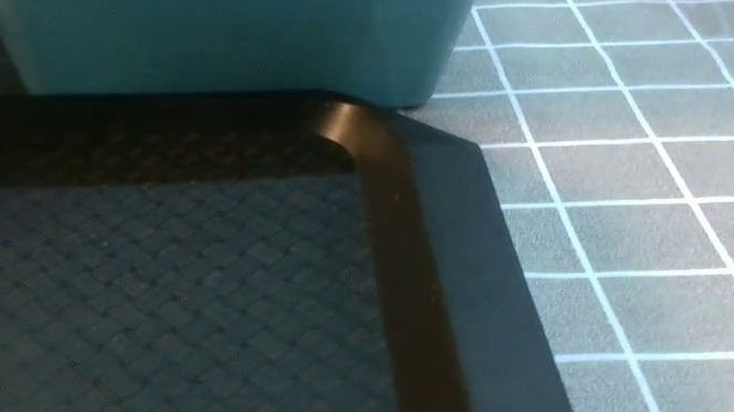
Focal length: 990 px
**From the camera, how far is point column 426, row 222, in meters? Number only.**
0.334

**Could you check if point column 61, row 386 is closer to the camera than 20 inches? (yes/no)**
Yes.

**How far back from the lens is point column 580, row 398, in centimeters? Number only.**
30.1

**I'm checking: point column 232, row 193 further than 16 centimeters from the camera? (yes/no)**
Yes.

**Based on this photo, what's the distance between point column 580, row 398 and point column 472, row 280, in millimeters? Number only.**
48

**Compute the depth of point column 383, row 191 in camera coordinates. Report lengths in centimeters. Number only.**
37.1

